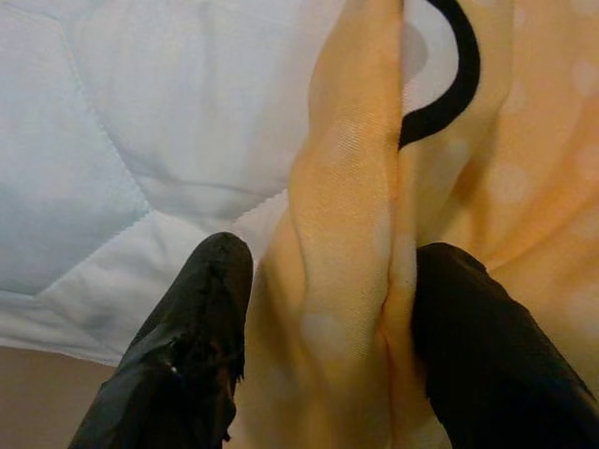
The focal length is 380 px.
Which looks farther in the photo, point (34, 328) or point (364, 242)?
point (34, 328)

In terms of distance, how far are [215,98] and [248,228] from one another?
50 millimetres

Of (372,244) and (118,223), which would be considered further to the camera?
(118,223)

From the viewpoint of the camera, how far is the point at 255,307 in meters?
0.101

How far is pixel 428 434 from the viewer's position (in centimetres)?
8.4

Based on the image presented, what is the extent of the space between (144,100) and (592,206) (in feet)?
0.483

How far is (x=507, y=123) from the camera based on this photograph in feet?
0.317

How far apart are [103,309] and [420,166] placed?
0.440 ft

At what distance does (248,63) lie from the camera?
5.55 inches

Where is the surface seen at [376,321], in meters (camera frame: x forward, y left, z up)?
(0.078, -0.016, -0.020)

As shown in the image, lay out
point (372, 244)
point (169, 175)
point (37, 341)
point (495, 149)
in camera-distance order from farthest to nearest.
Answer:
point (37, 341), point (169, 175), point (495, 149), point (372, 244)

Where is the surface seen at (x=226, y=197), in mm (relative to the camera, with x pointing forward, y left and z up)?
(134, 26, 9)

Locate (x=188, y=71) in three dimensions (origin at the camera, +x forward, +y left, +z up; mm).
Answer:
(143, 41, 57)

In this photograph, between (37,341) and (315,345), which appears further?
(37,341)

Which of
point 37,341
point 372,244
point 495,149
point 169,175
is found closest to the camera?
point 372,244

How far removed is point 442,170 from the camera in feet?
0.283

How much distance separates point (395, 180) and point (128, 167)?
0.105m

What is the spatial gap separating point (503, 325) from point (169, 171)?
115 millimetres

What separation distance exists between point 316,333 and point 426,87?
57 millimetres

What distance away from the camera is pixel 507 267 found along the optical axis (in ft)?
0.321

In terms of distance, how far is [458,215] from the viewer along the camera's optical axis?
0.098 m

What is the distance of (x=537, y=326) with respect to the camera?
0.068m

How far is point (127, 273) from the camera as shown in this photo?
0.145 metres
